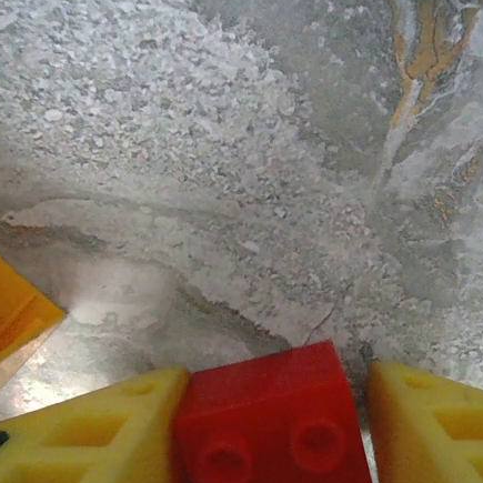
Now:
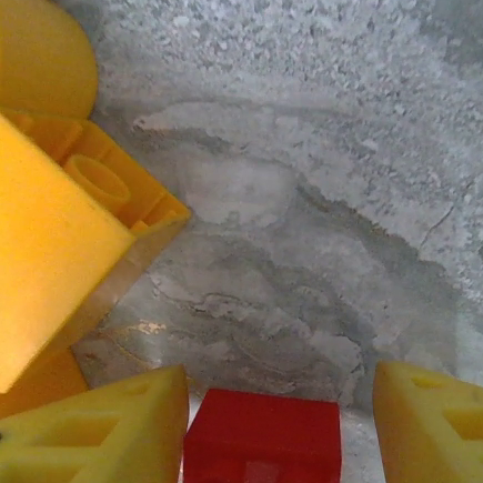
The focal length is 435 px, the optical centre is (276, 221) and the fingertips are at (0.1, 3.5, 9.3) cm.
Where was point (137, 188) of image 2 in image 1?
out of view
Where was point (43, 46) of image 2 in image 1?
out of view
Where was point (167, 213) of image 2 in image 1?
[29, 324]
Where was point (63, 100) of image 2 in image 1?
out of view
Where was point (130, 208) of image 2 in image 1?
out of view
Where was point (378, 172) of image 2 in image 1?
[259, 274]
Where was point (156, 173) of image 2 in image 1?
[25, 272]
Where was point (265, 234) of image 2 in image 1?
[145, 336]
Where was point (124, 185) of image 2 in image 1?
out of view
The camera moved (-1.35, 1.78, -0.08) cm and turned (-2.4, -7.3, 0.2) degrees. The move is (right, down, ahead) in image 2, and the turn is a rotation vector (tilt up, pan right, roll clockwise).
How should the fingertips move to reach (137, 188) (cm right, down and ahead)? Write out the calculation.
Match in image 1: out of view, so can't triangulate
Depth by eye ~ 9.1 cm
Right of the camera = (x - centre x) * depth / focal length = (137 - 276) * 9.1 / 435 = -2.9 cm
Down from the camera = (y - centre y) * depth / focal length = (188 - 221) * 9.1 / 435 = -0.7 cm
From the fingertips = (right, down, depth) - fingertips = (-2.9, -0.7, 9.1) - (0.1, 3.5, 9.3) = (-3.0, -4.2, -0.2) cm
Is that point where the fingertips would close? no
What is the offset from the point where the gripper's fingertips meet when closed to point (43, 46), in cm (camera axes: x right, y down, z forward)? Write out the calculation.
Match in image 1: out of view, so can't triangulate
Depth by eye ~ 7.6 cm
Right of the camera = (x - centre x) * depth / focal length = (43 - 276) * 7.6 / 435 = -4.1 cm
Down from the camera = (y - centre y) * depth / focal length = (46 - 221) * 7.6 / 435 = -3.1 cm
From the fingertips = (right, down, depth) - fingertips = (-4.1, -3.1, 7.6) - (0.1, 3.5, 9.3) = (-4.2, -6.6, -1.7) cm
Is that point where the fingertips would close? no
